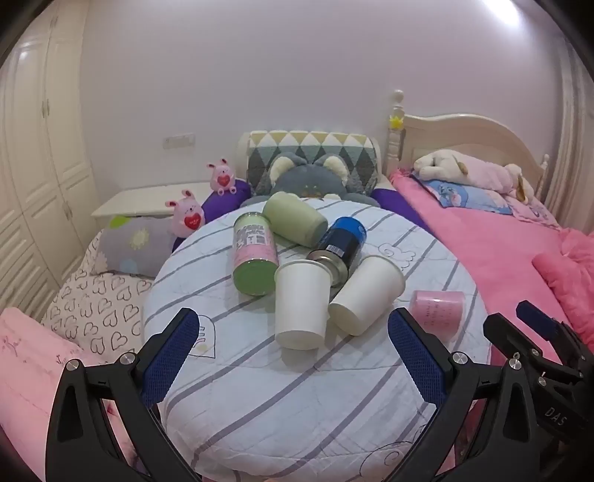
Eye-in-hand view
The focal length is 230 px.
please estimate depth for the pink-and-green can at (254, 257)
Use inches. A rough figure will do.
approx. 11 inches
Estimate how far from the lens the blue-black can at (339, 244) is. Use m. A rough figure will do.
approx. 0.32 metres
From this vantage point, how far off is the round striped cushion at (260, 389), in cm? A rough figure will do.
approx. 20 centimetres
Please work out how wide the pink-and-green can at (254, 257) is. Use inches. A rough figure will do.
approx. 2 inches
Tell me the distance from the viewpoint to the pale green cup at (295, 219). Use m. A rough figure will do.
approx. 0.39 metres
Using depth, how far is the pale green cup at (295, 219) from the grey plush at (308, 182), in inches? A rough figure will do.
approx. 25 inches
